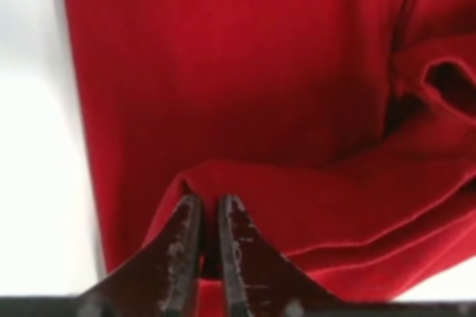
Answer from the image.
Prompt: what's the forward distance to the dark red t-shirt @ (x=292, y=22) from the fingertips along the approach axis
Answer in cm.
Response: 6.7cm

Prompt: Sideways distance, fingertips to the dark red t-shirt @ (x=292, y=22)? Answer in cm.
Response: Right by 3.1cm

